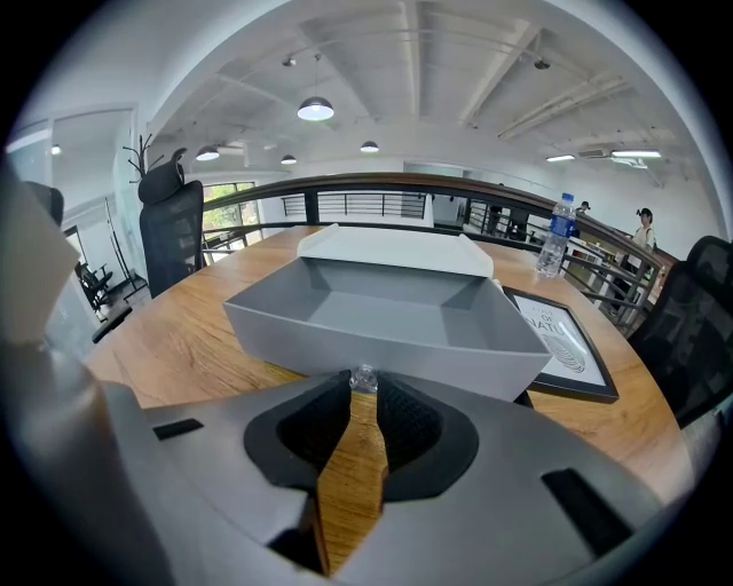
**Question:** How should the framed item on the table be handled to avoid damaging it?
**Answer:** Hold it by the frame's edges

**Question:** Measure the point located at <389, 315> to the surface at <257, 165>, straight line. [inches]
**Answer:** 240.9

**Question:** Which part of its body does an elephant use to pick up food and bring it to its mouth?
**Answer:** An elephant uses its trunk to pick up food.

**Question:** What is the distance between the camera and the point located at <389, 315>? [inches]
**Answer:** 7.9

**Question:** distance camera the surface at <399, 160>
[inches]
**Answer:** 180.8

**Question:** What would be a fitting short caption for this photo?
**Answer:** Gripper above an office table

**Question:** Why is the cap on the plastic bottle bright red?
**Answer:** The bottle's cap is actually blue, not red.

